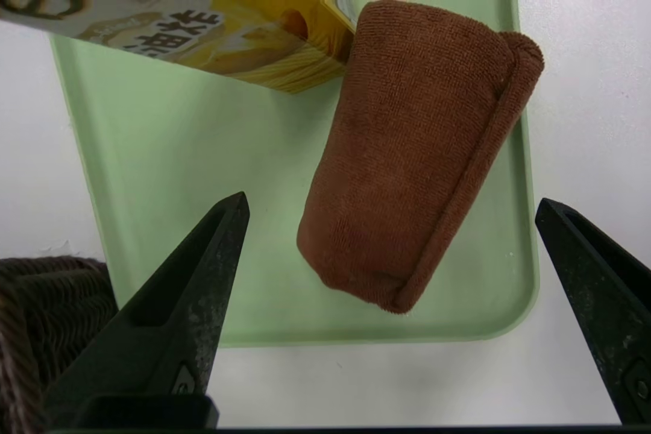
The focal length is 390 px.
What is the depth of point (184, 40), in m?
0.113
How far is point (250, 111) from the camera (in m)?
0.232
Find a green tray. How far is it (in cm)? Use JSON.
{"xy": [191, 136], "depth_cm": 24.5}
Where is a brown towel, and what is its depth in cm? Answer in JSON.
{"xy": [443, 74], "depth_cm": 14.8}
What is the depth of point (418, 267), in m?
0.161
